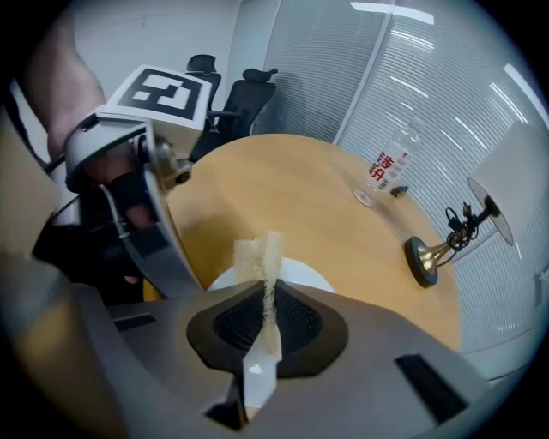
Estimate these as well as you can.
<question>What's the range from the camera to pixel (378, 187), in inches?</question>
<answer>9.5 in</answer>
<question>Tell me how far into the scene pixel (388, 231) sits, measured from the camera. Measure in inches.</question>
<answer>9.8 in</answer>
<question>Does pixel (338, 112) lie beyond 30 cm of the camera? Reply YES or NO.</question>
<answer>YES</answer>
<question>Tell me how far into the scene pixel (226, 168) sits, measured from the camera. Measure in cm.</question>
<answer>25.4 cm</answer>
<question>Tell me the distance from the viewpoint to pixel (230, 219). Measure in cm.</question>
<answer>18.1 cm</answer>
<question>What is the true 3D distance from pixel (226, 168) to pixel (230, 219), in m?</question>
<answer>0.135 m</answer>
